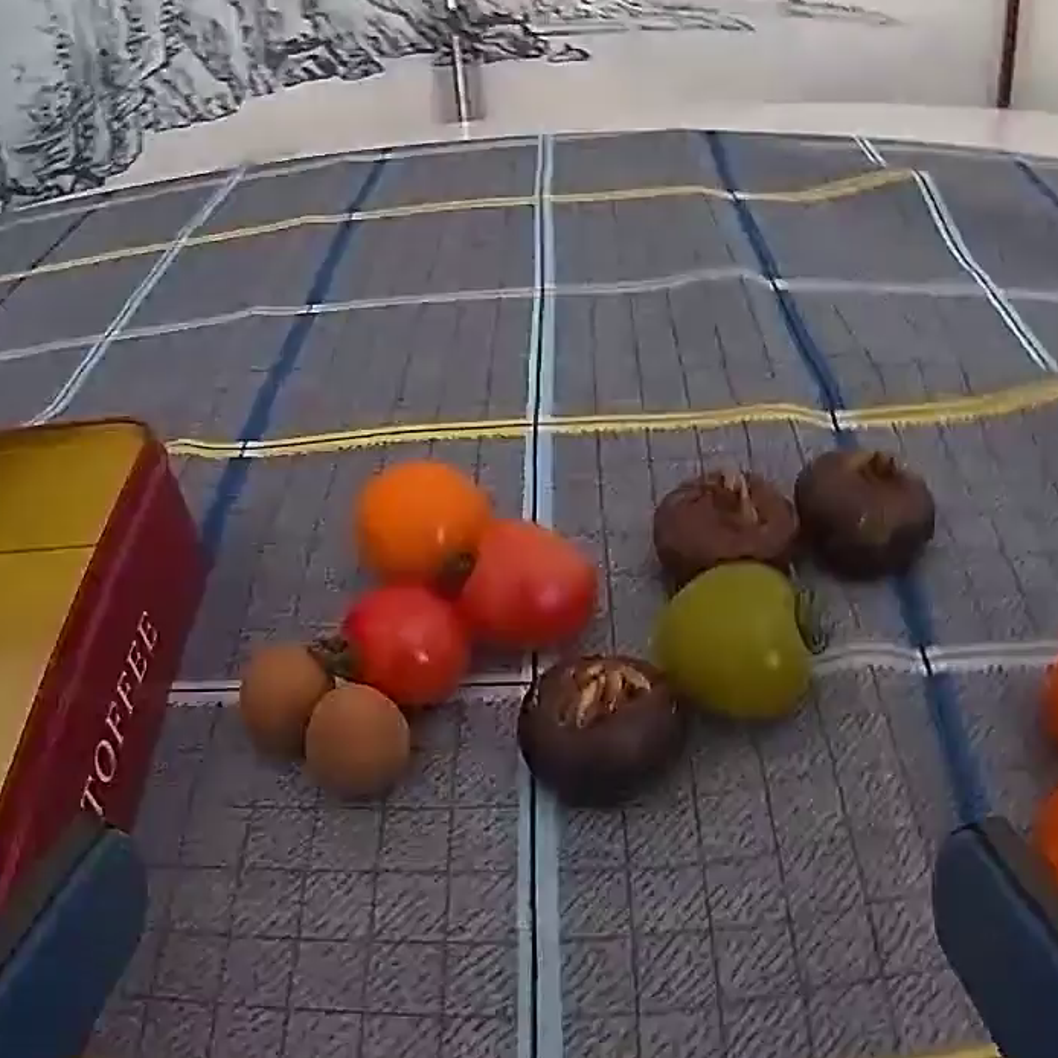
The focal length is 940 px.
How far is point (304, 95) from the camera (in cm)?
69.7
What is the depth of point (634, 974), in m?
0.175
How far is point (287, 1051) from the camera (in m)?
0.166
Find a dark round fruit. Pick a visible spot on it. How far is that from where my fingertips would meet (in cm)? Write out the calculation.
Where the fingertips would meet: at (535, 801), depth ≈ 13.1 cm
Dark round fruit: at (717, 519), depth ≈ 24.4 cm
Forward = object depth − fingertip depth = 24.4 − 13.1 = 11.3 cm
Right of the fingertips ≈ 4.7 cm
Down from the fingertips ≈ -4.5 cm
Total distance = √(forward² + right² + down²) = √(11.3² + 4.7² + (-4.5)²) = 13.0 cm
